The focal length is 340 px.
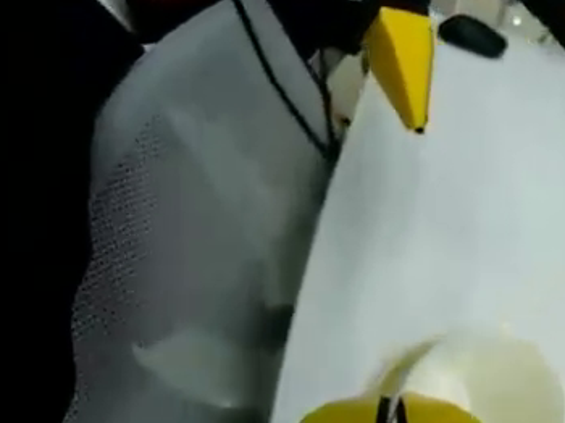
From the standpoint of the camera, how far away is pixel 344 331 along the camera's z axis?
0.232 metres

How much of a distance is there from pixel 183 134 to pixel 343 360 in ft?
0.613

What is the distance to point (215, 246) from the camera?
9.45 inches

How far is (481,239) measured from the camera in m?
0.245

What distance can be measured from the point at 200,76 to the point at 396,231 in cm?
19.0

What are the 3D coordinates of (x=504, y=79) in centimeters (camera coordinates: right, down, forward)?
(26.1, -17.5, 34.0)

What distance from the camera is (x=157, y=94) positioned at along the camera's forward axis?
199 mm

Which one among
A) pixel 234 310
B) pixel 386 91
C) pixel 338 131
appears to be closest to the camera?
pixel 386 91

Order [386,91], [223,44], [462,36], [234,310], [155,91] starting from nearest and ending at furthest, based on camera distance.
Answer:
1. [386,91]
2. [155,91]
3. [223,44]
4. [234,310]
5. [462,36]

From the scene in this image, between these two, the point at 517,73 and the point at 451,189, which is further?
the point at 517,73

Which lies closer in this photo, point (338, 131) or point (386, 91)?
point (386, 91)

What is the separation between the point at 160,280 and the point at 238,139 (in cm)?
11.1

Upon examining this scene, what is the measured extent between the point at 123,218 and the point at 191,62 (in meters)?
0.107

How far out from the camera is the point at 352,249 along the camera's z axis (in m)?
0.264

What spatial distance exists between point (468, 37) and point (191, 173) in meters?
0.390

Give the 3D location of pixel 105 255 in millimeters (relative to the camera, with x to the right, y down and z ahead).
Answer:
(-104, 22, 178)

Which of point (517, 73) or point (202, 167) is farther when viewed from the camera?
point (517, 73)

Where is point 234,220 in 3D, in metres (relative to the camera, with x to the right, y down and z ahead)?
(-0.035, 0.006, 0.253)

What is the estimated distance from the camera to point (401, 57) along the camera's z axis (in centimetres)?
11.6

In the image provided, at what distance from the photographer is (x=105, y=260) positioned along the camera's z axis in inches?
6.99

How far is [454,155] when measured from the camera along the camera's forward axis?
292mm

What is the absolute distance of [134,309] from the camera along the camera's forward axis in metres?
0.191
